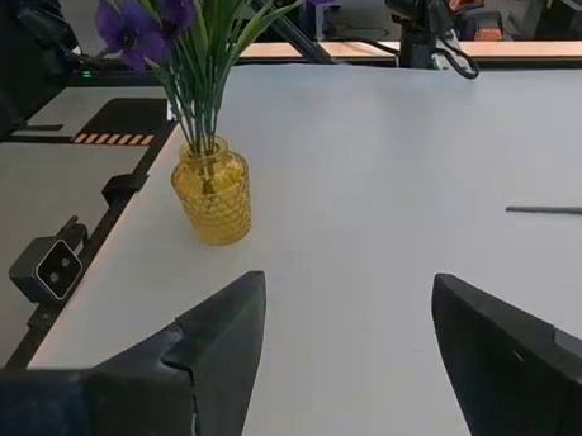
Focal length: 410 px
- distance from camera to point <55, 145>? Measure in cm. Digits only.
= 228.7
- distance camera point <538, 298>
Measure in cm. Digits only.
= 34.8
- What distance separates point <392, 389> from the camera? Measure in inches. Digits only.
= 12.0
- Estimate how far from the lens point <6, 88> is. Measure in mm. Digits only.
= 2417
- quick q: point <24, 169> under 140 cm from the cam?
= nope
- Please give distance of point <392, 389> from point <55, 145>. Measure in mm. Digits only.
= 2458
